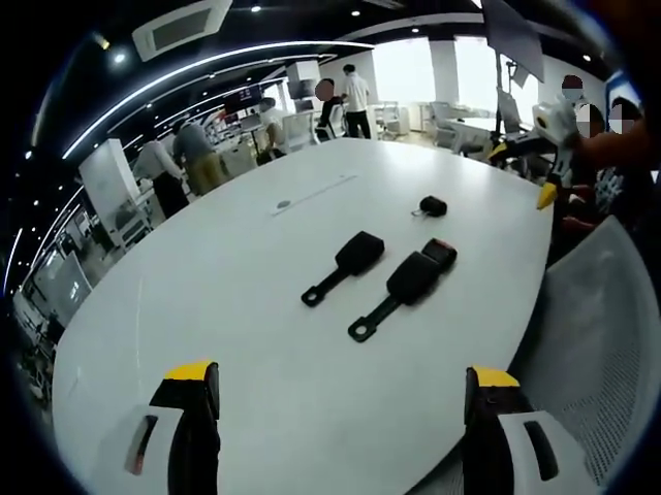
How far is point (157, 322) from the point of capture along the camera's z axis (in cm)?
33.3

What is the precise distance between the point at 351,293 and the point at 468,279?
18.6 centimetres

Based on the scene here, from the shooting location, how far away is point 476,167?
625mm

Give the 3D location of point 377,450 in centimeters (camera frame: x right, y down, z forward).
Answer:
(3.8, 19.6, 16.6)

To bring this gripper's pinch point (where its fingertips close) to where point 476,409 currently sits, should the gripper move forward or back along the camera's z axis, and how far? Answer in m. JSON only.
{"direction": "back", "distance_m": 0.058}

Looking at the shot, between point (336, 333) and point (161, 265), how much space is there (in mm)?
567

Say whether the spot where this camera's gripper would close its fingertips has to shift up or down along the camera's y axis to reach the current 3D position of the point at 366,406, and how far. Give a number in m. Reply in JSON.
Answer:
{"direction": "down", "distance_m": 0.100}

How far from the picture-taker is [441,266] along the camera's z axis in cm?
30.9

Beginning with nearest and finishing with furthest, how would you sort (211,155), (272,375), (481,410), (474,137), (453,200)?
1. (481,410)
2. (272,375)
3. (453,200)
4. (474,137)
5. (211,155)

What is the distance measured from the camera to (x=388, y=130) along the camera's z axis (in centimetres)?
412.5

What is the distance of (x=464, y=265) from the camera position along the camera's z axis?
1.064ft

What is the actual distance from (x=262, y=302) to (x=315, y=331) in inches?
4.27

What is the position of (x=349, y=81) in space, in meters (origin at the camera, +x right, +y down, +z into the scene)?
(0.137, -2.991, 2.682)

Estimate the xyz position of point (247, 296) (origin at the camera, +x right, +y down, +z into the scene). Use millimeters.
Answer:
(-162, 56, 352)

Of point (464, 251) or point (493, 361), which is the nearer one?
point (493, 361)

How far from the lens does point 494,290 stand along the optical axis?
279 mm

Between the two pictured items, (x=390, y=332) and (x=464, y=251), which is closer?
(x=390, y=332)

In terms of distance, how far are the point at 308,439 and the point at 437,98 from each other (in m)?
5.094

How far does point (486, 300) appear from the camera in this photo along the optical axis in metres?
0.270

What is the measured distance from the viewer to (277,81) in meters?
3.550

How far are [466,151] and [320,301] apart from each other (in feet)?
8.276

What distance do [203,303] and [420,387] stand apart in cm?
38.5

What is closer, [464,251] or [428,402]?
[428,402]

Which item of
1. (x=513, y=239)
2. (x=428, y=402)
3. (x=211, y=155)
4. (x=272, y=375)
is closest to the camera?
(x=428, y=402)

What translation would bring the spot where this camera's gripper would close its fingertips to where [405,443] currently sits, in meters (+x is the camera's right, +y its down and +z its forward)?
(0.064, 0.131, 0.050)

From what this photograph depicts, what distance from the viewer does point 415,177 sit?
0.585 meters

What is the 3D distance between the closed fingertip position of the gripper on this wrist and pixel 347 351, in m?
0.153
